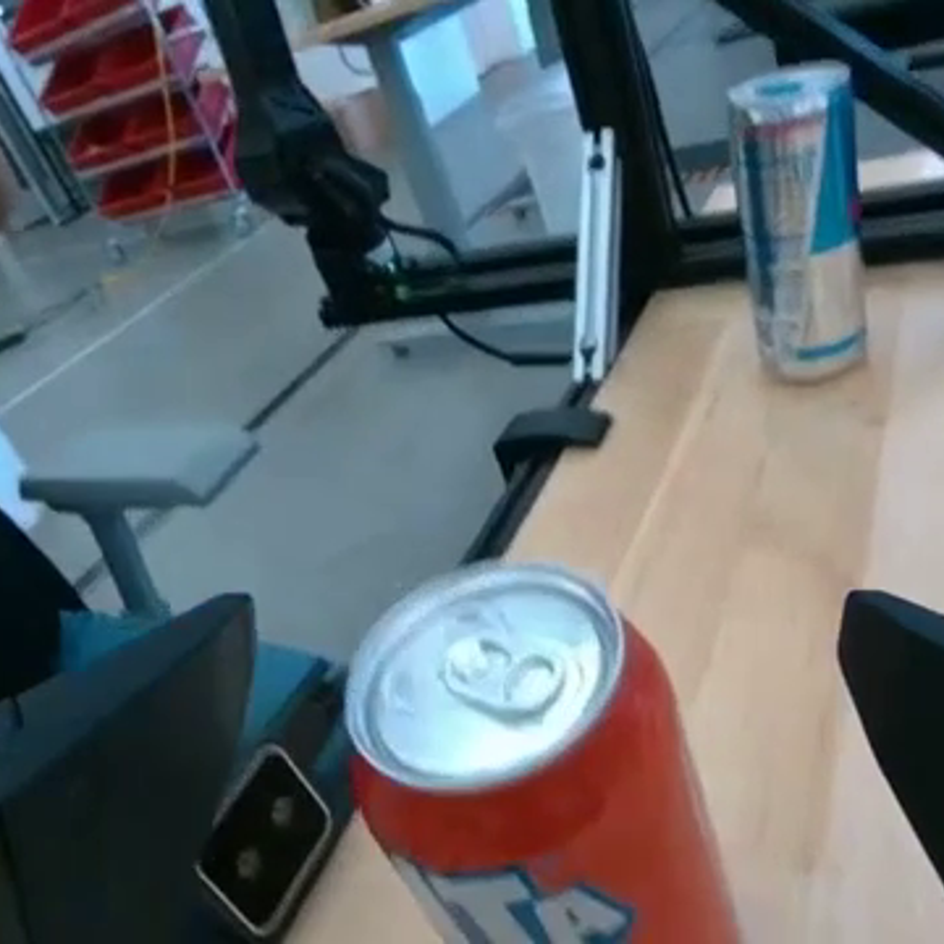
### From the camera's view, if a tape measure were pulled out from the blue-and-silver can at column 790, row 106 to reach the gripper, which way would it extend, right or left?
Left.

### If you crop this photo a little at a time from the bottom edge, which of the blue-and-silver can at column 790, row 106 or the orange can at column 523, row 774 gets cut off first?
The orange can.

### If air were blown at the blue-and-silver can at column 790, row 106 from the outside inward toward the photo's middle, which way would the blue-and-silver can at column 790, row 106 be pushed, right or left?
Left.

